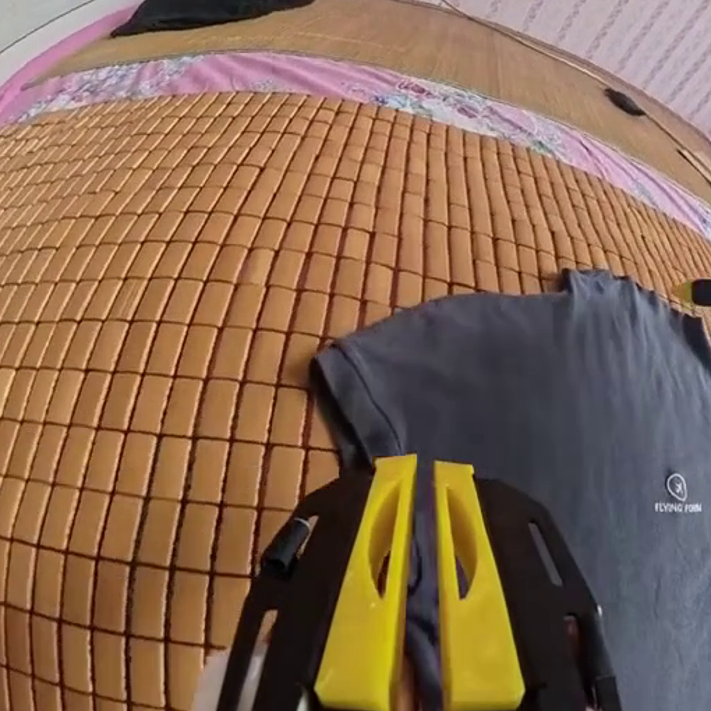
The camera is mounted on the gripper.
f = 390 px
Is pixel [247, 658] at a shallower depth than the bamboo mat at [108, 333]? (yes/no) Yes
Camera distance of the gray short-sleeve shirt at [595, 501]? About 26.6 centimeters
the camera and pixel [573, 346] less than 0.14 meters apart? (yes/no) No
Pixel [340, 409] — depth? About 28.4 centimeters
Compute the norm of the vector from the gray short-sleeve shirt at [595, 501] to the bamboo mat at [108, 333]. About 42.9 centimeters
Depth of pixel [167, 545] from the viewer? About 22.1 centimeters
